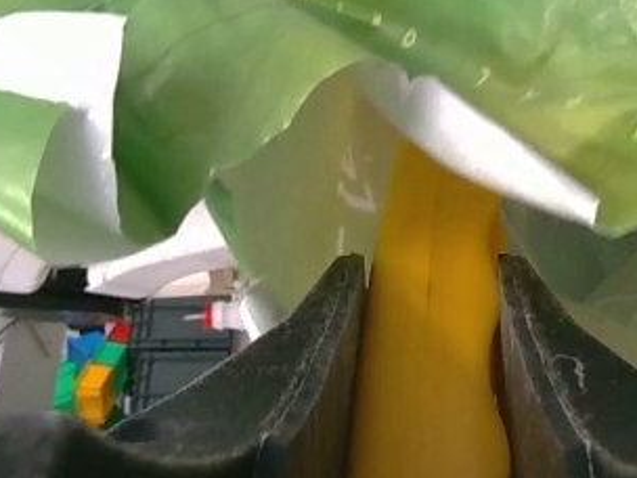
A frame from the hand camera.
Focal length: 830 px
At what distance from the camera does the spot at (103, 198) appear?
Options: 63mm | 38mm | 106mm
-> 106mm
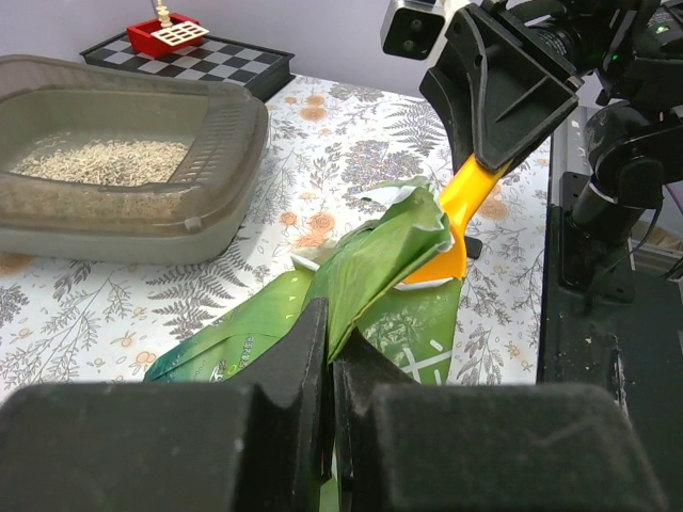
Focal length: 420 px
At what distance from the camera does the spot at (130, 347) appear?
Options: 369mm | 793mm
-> 369mm
